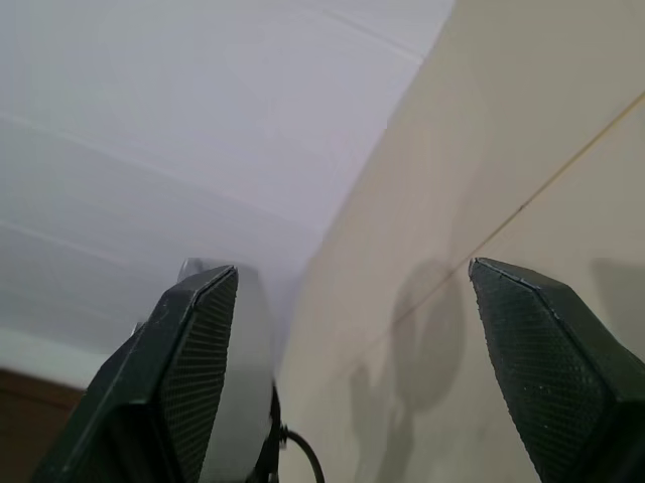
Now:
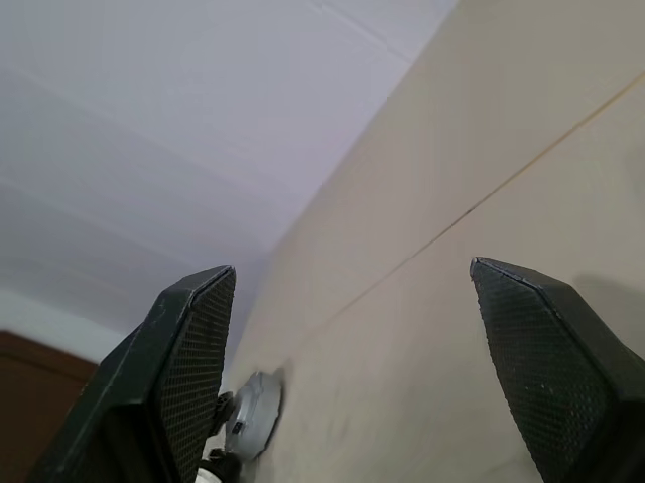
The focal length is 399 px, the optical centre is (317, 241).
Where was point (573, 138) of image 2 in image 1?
[627, 108]
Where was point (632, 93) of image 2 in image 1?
out of view
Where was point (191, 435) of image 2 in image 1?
on the gripper
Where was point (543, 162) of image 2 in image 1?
[593, 140]
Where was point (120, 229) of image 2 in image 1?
[163, 258]
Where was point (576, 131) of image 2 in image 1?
[630, 99]
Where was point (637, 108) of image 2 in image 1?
out of view
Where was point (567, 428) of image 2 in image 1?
on the gripper
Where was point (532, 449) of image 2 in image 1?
on the gripper
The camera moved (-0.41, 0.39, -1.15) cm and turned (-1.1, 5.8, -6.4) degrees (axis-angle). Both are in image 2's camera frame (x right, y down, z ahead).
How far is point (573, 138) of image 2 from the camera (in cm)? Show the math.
Match in image 1: (627, 108)
Lens distortion: small
With the camera's turn undone = (627, 108) rotated by (1.1, -5.8, 6.4) degrees = (580, 140)
Disparity in x = 580 − 573 = 7 px, too small to triangulate
Depth by eye ≈ 18.5 cm
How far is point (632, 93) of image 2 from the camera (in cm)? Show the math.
Match in image 1: out of view, so can't triangulate
Depth by eye ≈ 16.5 cm
